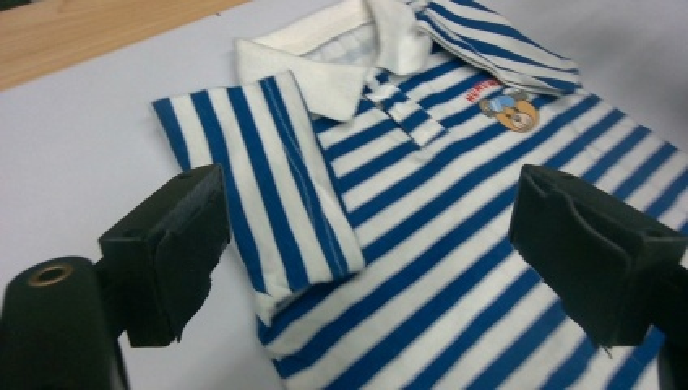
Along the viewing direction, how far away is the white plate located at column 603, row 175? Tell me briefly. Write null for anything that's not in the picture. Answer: null
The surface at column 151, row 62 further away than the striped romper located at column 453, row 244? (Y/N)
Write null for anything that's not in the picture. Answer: Y
